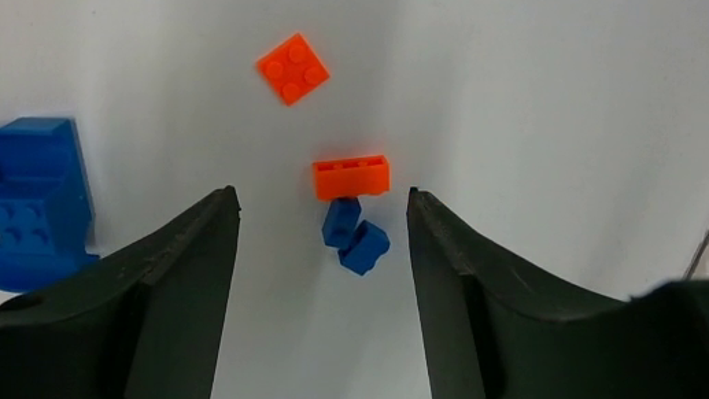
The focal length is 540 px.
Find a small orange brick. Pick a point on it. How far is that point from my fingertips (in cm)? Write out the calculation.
Where the fingertips would meet: at (320, 203), depth ~ 14.9 cm
Small orange brick: at (292, 70), depth ~ 15.9 cm
Ahead = object depth - fingertip depth = 15.9 - 14.9 = 1.0 cm
Right of the fingertips ~ -0.9 cm
Down from the fingertips ~ -3.8 cm
Distance = sqrt(ahead**2 + right**2 + down**2) = sqrt(1.0**2 + (-0.9)**2 + (-3.8)**2) = 4.0 cm
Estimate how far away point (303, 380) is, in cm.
20.7
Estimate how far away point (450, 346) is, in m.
0.096
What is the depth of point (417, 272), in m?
0.137
